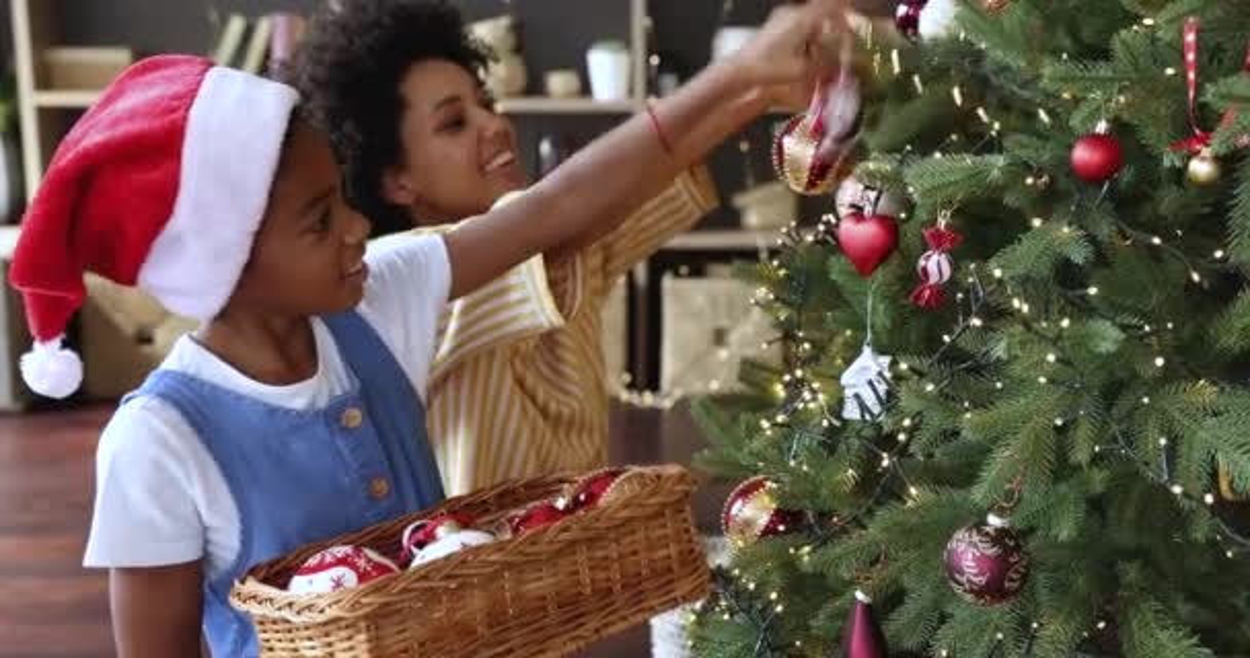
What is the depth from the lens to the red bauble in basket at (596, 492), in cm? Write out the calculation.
Edges: (610, 470), (573, 510)
Actual size across the line of sight ~ 4.0 cm
Size in the image = sqrt((610 - 573)**2 + (510 - 470)**2) = 54 px
Focal length ~ 3210 px
Distance = focal length * actual size / size in the image = 3210 * 4.0 / 54 = 237.8 cm
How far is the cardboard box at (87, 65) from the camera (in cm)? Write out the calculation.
Edges: (40, 57), (134, 59)
Actual size across the line of sight ~ 16.4 cm
Size in the image = sqrt((134 - 40)**2 + (59 - 57)**2) = 94 px
Distance = focal length * actual size / size in the image = 3210 * 16.4 / 94 = 560.0 cm
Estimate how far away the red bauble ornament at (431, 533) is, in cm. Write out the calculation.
Edges: (400, 561), (464, 520)
Actual size across the line of sight ~ 5.4 cm
Size in the image = sqrt((464 - 400)**2 + (561 - 520)**2) = 76 px
Distance = focal length * actual size / size in the image = 3210 * 5.4 / 76 = 228.1 cm
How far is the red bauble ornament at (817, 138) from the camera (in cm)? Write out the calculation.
Edges: (861, 83), (777, 173)
Actual size across the line of sight ~ 9.5 cm
Size in the image = sqrt((861 - 777)**2 + (173 - 83)**2) = 123 px
Distance = focal length * actual size / size in the image = 3210 * 9.5 / 123 = 247.9 cm
